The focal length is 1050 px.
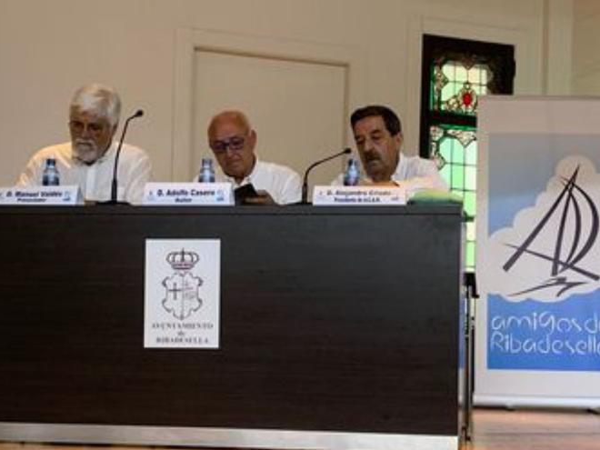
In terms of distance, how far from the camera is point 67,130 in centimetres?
486

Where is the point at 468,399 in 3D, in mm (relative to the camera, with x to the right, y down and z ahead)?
(490, 507, 3045)

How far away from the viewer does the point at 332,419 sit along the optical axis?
2.60 m

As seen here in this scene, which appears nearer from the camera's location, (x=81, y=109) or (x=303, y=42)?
(x=81, y=109)

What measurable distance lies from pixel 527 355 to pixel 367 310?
236 centimetres

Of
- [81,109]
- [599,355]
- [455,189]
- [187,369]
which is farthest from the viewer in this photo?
[455,189]

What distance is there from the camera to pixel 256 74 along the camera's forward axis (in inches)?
205

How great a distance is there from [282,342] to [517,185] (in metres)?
2.59

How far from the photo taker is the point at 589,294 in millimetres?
4782

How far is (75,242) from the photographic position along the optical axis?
2730 millimetres

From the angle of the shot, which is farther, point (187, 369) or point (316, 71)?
point (316, 71)

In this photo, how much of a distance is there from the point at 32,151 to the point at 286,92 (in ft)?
4.21

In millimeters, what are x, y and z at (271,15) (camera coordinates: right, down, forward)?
(-142, -1036, 5205)

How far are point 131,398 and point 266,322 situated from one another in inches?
15.6

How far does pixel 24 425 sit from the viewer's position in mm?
2694

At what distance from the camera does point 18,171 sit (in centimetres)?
477

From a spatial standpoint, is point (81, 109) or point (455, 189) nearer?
point (81, 109)

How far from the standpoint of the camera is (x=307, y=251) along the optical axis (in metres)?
2.65

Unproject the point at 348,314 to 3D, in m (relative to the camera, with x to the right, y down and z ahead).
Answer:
(0.12, 0.22, 2.63)

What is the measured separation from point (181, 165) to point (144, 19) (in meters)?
0.71

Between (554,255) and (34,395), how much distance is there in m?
2.83

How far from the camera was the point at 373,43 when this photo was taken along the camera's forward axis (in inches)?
211

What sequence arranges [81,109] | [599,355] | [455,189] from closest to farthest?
[81,109] < [599,355] < [455,189]
